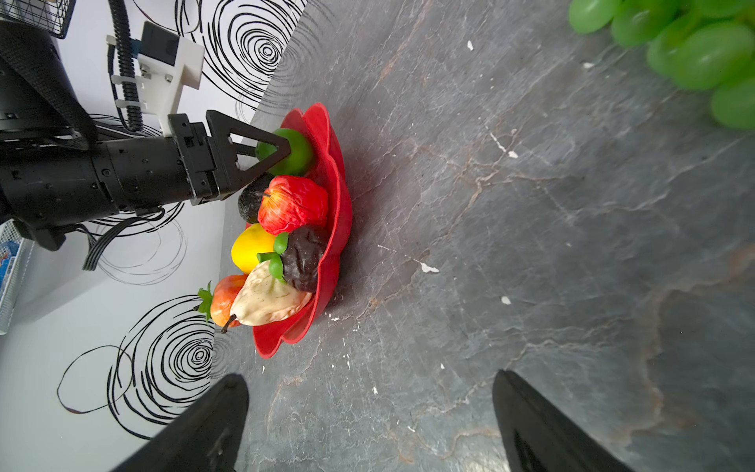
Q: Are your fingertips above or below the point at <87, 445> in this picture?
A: In the picture, the fingertips are above the point at <87, 445>.
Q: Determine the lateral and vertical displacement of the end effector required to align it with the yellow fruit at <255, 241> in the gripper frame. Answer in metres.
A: Move 0.13 metres left and 0.06 metres down.
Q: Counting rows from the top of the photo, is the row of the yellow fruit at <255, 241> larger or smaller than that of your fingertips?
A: The row number is smaller for the yellow fruit at <255, 241>.
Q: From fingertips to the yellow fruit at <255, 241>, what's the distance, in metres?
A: Close to 0.26 metres.
